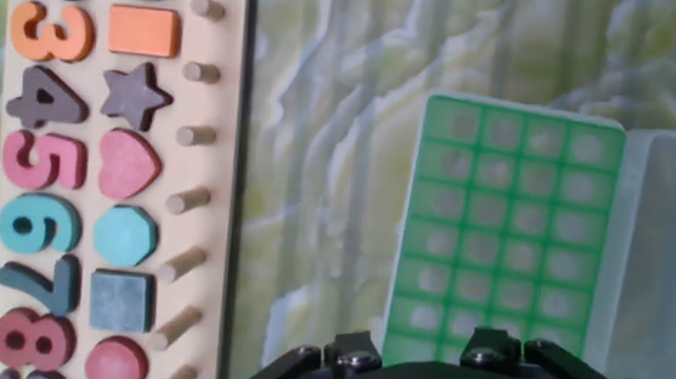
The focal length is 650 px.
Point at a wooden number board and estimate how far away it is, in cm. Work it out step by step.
Pixel: (128, 9)
Edges: (1, 159), (233, 173)
Apparent size = sqrt((233 - 1)**2 + (173 - 159)**2) = 232 px
Real size ~ 14.0 cm
Distance = focal length * real size / apparent size = 650 * 14.0 / 232 = 39.2 cm
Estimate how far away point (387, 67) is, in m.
0.40
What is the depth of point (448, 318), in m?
0.28
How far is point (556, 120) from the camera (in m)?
0.27
